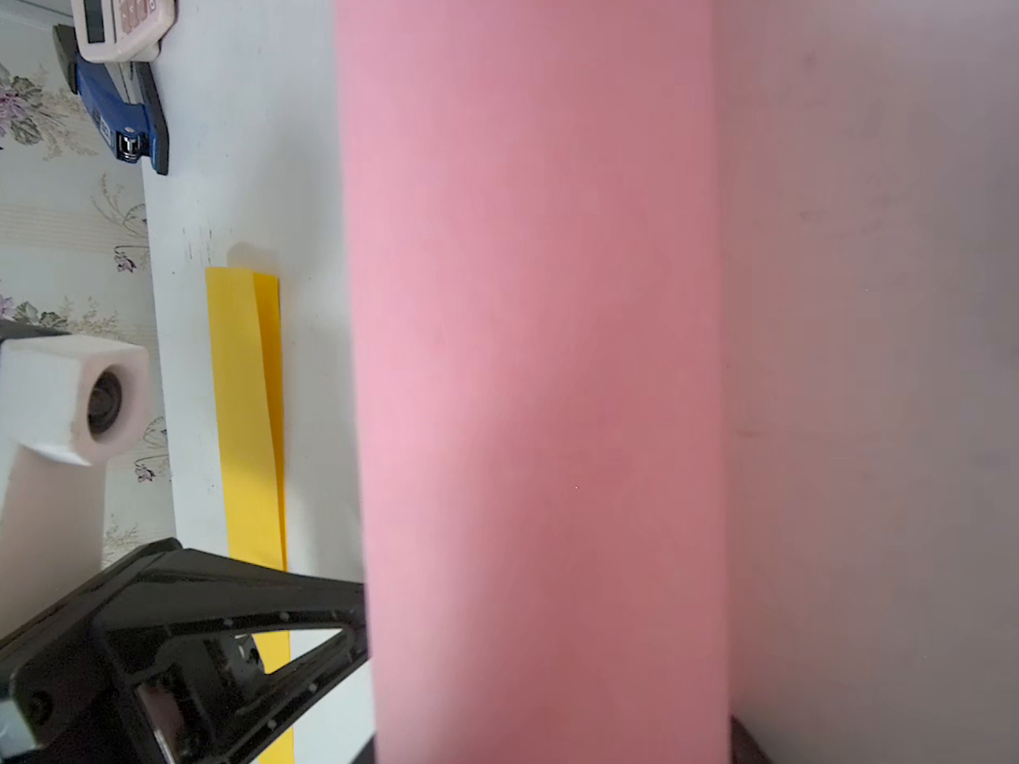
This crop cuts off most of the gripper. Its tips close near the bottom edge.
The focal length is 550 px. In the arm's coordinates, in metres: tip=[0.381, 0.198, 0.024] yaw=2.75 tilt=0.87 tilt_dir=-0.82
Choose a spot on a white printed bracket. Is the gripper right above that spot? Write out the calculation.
White printed bracket: pixel (37, 476)
Where the gripper would land: (641, 691)
Offset right in the picture ≈ -0.140 m
Offset up in the picture ≈ 0.032 m
Picture right, in the arm's axes = (cos(yaw), sin(yaw)) = (cos(2.75), sin(2.75)) = (-0.924, 0.382)
Picture up, in the arm's axes = (-sin(yaw), cos(yaw)) = (-0.382, -0.924)
Move = offset right · picture right + offset up · picture up = -0.140 · (-0.924, 0.382) + 0.032 · (-0.382, -0.924) = (0.117, -0.083) m
Target = tip + move = (0.381, 0.198) + (0.117, -0.083) = (0.498, 0.115) m
Distance to move = √(0.117² + (-0.083)²) = 0.143 m
Lined up (within 0.02 m)? 0.143 ≥ 0.02, so no
